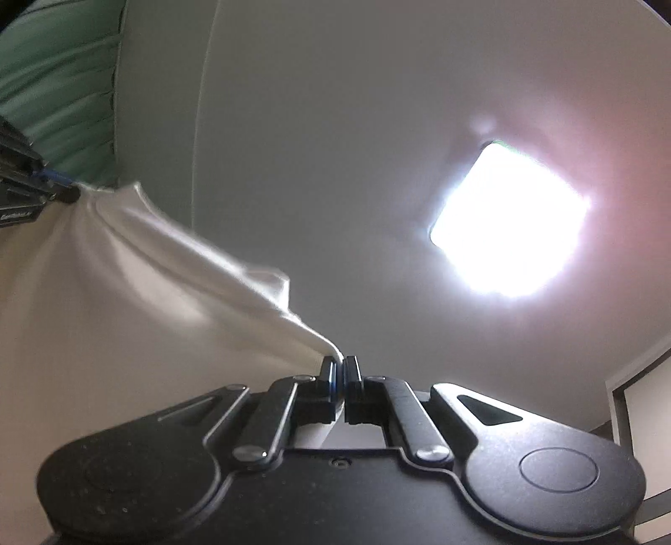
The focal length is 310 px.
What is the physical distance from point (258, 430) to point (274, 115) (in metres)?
1.308

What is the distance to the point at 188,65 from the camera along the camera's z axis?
955mm

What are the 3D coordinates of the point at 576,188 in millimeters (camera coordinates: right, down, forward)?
(918, -406, 947)

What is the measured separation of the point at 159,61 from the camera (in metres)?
0.923

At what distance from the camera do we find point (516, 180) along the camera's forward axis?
1.002m

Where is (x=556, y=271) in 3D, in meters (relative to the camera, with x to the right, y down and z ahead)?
(0.941, -0.087, 1.163)

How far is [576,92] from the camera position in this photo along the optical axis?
2.418 ft

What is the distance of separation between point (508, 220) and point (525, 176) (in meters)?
0.202

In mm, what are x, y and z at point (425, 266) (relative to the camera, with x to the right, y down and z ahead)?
(366, -110, 1390)

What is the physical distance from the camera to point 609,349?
4.249 feet

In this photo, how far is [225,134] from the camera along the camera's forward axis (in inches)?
47.38

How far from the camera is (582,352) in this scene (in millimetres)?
1366

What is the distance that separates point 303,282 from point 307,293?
66 millimetres

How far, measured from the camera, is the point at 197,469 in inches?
1.91

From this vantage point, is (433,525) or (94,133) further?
(94,133)

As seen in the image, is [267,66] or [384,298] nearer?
[267,66]

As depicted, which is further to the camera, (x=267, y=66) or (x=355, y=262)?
(x=355, y=262)

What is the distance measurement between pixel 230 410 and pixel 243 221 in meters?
1.557

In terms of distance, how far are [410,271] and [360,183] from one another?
0.463 m

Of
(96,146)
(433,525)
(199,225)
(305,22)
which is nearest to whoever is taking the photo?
(433,525)

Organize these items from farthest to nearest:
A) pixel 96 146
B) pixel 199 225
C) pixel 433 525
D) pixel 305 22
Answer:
pixel 199 225, pixel 96 146, pixel 305 22, pixel 433 525

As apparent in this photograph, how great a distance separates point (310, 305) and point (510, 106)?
1.391m

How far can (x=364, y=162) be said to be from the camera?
3.841 feet
